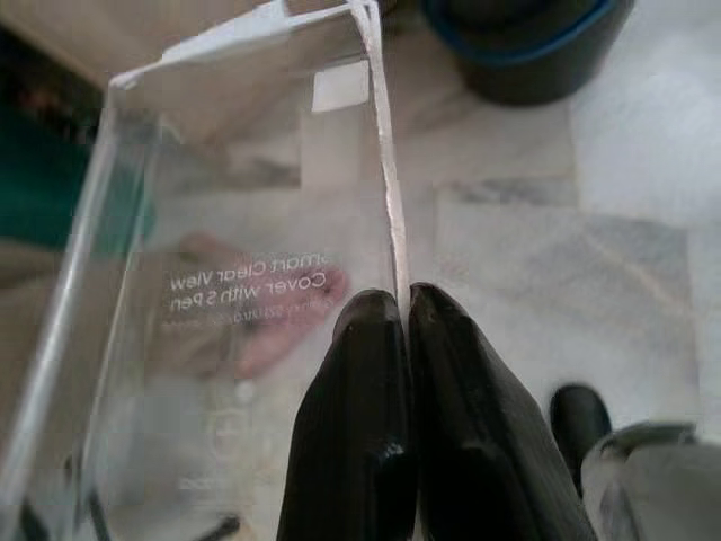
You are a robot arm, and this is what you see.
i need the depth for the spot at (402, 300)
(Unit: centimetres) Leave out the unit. 9.7
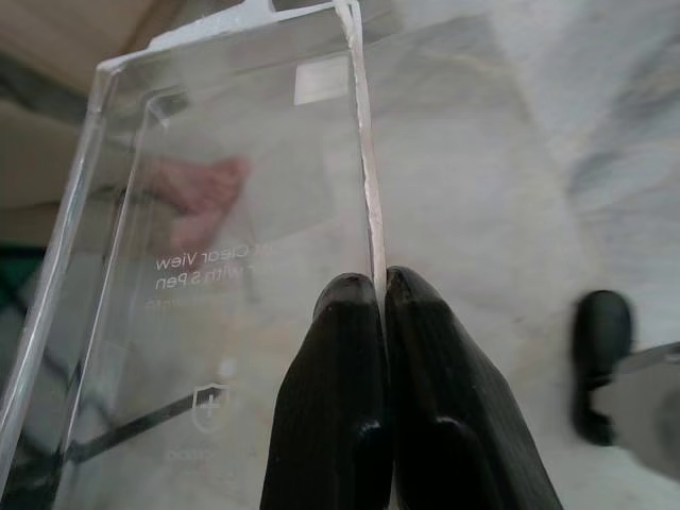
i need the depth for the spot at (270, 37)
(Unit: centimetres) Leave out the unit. 14.8
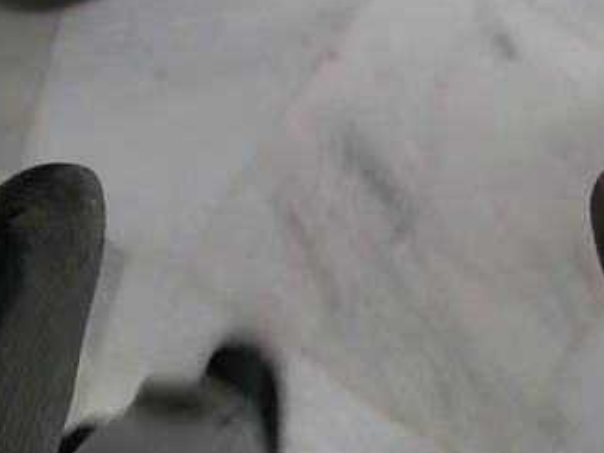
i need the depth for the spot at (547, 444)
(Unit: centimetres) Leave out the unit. 69.1
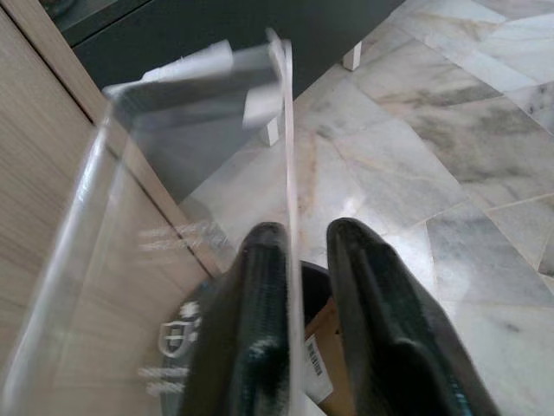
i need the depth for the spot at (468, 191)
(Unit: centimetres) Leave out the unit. 89.1
